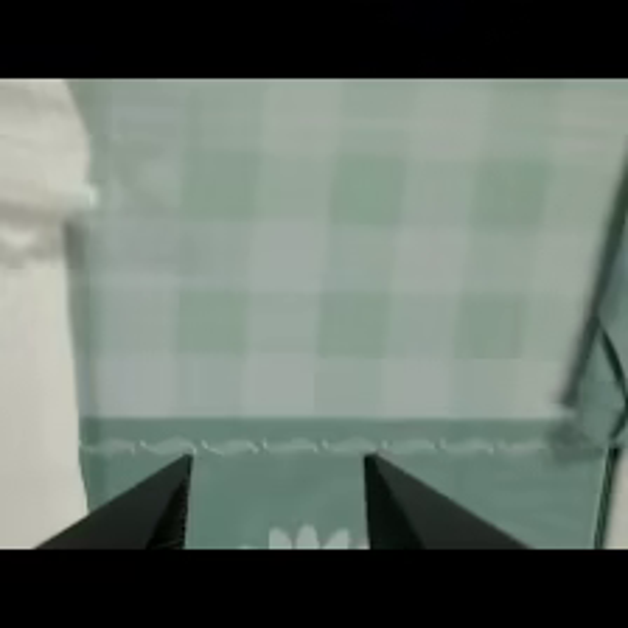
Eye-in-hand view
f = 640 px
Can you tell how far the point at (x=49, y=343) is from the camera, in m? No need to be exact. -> Relative to the camera, the point at (x=49, y=343) sits at a depth of 0.36 meters.
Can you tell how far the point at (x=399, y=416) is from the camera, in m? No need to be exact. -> Relative to the camera, the point at (x=399, y=416) sits at a depth of 0.38 meters.
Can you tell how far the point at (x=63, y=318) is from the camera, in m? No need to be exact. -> Relative to the camera, the point at (x=63, y=318) sits at a depth of 0.36 meters.
